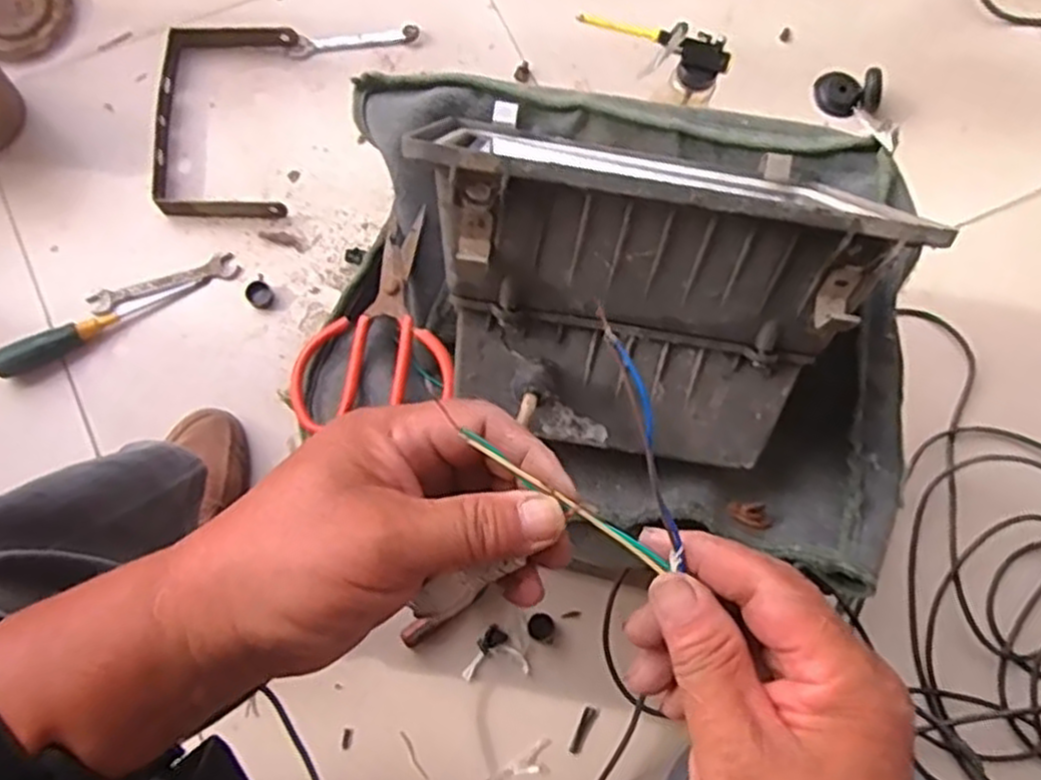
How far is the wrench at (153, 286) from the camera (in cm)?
83.5
